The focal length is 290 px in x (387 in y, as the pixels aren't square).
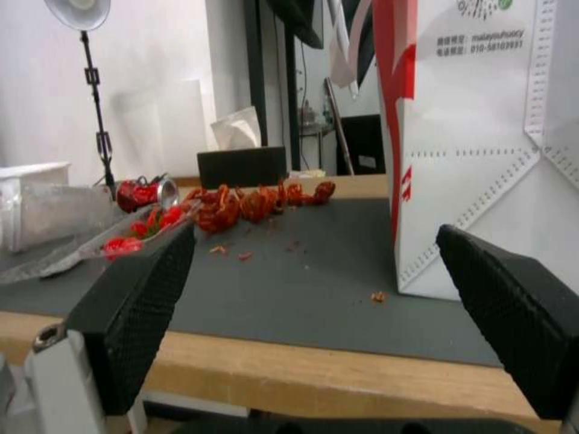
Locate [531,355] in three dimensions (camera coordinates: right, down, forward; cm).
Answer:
(6.3, 2.7, 7.6)

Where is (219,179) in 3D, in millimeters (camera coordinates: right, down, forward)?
(-196, -80, 810)

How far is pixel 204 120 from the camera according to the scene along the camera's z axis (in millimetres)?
873

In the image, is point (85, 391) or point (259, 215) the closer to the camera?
point (85, 391)

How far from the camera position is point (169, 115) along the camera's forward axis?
2.941ft

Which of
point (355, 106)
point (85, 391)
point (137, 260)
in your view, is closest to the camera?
point (85, 391)

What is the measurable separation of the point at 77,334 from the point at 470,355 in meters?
0.217

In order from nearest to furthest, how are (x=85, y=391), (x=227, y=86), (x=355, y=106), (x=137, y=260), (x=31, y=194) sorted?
(x=85, y=391)
(x=137, y=260)
(x=31, y=194)
(x=227, y=86)
(x=355, y=106)

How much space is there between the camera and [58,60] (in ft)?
3.261

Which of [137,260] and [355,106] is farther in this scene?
[355,106]

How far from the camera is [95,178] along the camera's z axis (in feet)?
3.438

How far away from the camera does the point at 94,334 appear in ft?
0.230

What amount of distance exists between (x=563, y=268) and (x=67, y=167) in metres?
0.824

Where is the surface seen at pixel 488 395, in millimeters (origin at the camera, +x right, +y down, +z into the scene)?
(114, 77, 168)

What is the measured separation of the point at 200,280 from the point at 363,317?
18.8 centimetres

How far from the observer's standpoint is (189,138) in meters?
0.894

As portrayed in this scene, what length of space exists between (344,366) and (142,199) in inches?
20.76

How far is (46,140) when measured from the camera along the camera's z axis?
107.4 cm

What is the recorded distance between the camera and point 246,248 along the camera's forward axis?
41.1 cm

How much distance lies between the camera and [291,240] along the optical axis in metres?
0.418

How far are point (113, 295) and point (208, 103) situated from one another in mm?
871

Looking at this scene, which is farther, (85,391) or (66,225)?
(66,225)

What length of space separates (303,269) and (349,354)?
0.431 ft
